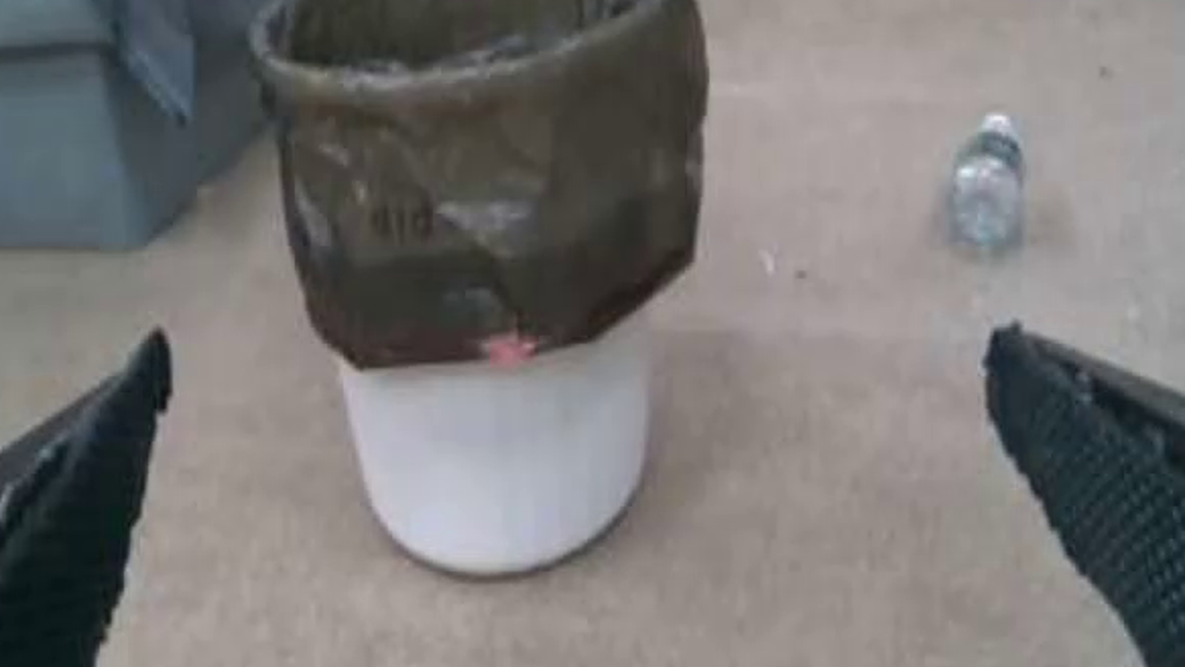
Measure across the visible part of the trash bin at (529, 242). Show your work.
True span ≈ 20.5 cm
Edge pixels: (304, 286), (697, 210)
Span in the image = √((697 − 304)² + (286 − 210)²) = 400 px
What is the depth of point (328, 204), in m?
0.485
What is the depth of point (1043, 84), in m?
1.074
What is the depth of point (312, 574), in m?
0.634
